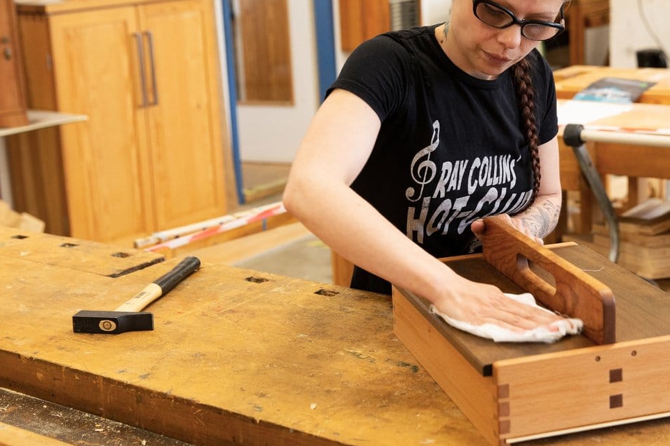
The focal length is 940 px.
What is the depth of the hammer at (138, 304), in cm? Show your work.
Edge pixels: (72, 331), (200, 266)
Real size across the view ≈ 23.2 cm
Apparent size = sqrt((200 - 72)^2 + (331 - 266)^2) = 144 px
Distance = focal length * real size / apparent size = 940 * 23.2 / 144 = 151.4 cm
